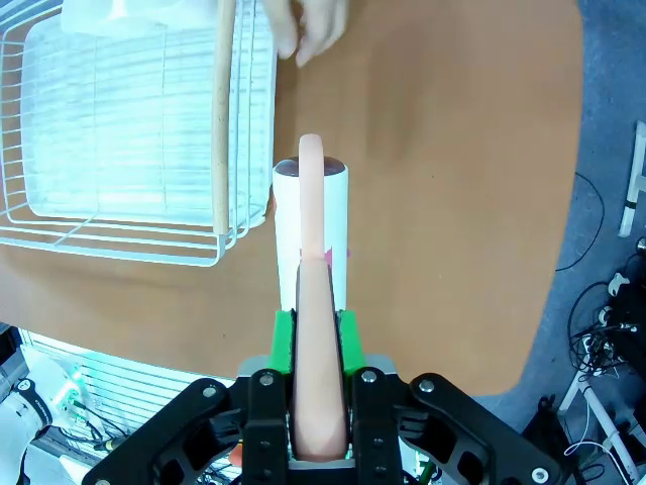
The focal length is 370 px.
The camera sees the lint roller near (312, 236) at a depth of 0.172 m.
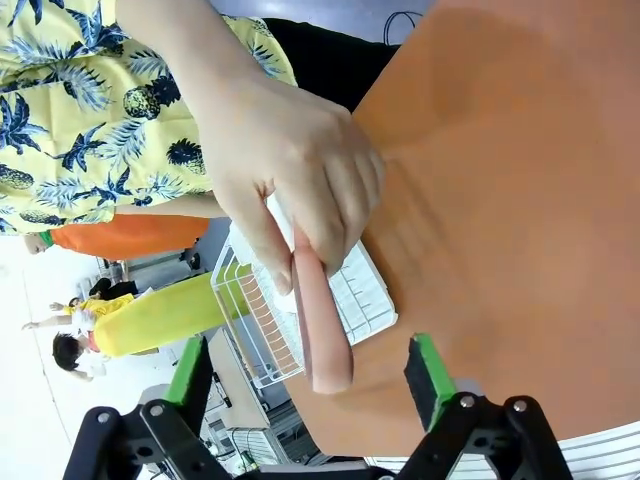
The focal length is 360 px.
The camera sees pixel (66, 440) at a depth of 3.191 m.
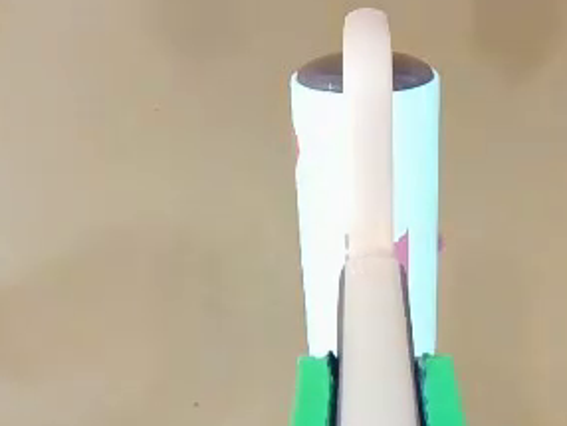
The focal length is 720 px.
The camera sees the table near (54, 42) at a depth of 0.458 m.
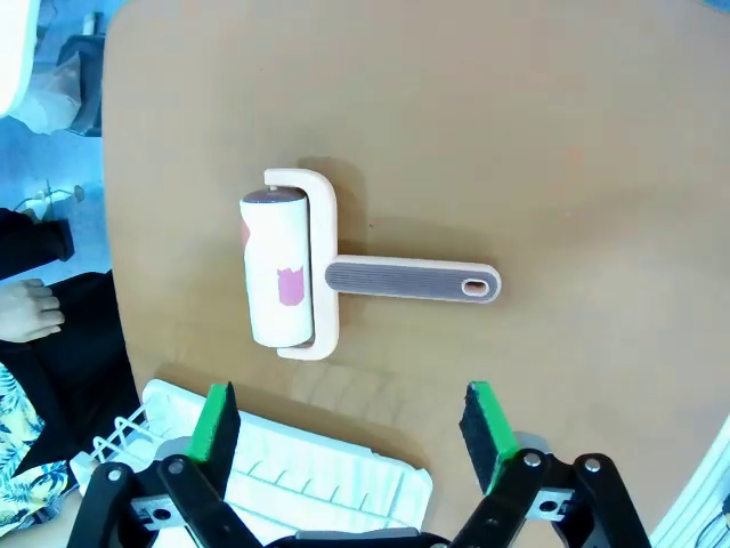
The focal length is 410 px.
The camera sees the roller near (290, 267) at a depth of 0.250 m.
